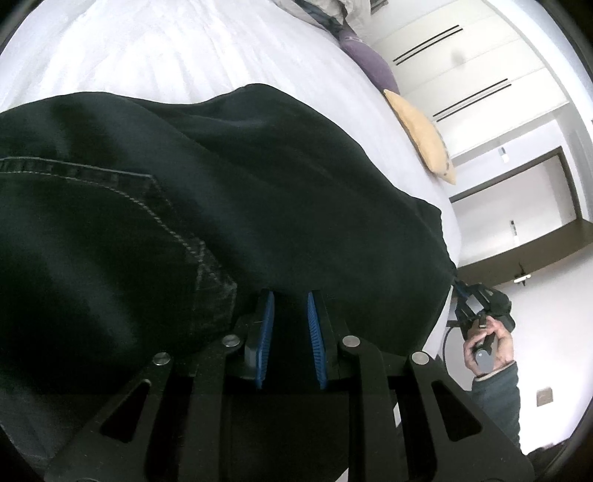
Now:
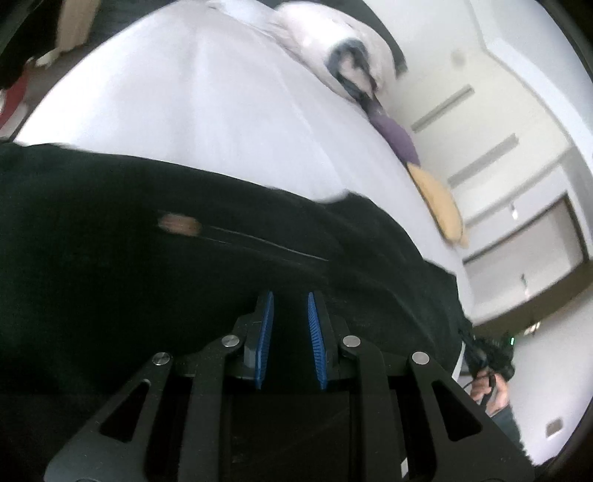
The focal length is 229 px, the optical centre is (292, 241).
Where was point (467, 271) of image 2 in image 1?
[454, 208]
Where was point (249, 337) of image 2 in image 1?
on the gripper
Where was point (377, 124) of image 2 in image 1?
[347, 49]
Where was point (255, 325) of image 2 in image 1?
on the gripper
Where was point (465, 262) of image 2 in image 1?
[452, 200]
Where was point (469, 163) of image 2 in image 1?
[456, 100]
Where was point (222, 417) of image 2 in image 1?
on the gripper
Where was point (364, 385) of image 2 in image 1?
on the gripper
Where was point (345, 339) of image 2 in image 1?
on the gripper
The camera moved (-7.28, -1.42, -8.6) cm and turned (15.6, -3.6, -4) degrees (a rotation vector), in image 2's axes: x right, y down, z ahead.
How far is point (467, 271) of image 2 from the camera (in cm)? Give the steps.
Same point in image 1: (454, 208)
Lens distortion: too large to triangulate
Depth by eye ≈ 205.5 cm
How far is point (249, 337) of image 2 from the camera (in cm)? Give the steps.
Same point in image 1: it moves with the camera, so can't triangulate
Depth by eye ≈ 7.7 cm
